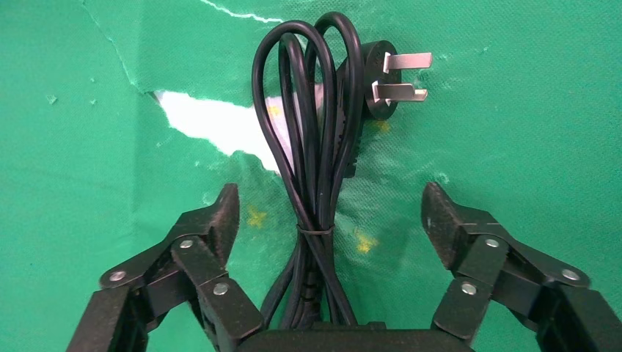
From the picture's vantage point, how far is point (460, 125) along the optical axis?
0.169 m

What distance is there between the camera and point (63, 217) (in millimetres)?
228

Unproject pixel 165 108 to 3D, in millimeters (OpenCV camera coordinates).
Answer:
(-93, -46, 202)

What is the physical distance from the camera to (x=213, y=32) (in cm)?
19.1

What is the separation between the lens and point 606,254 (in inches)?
6.41

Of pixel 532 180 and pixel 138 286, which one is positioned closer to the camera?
pixel 138 286

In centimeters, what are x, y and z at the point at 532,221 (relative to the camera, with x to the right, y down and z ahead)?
(11.7, 2.2, 16.8)

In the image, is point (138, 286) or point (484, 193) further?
point (484, 193)

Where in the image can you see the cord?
[312,169]

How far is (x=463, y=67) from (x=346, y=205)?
0.097 meters

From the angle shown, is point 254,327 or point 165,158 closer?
point 254,327

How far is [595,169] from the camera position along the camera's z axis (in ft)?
0.524

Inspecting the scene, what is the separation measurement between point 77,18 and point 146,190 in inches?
4.77

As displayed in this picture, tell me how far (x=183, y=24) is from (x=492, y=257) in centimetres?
20.4

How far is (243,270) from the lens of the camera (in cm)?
20.4

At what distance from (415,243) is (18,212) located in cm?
28.2

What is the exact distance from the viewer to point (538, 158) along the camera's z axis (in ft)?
0.538

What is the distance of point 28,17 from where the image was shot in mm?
214
